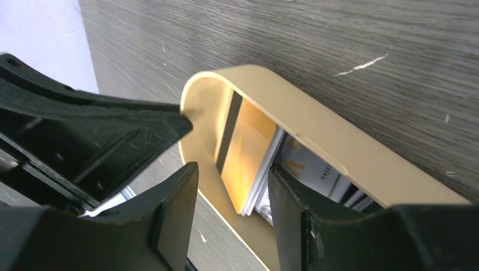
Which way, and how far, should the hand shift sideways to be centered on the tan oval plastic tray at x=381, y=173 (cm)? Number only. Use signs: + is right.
6

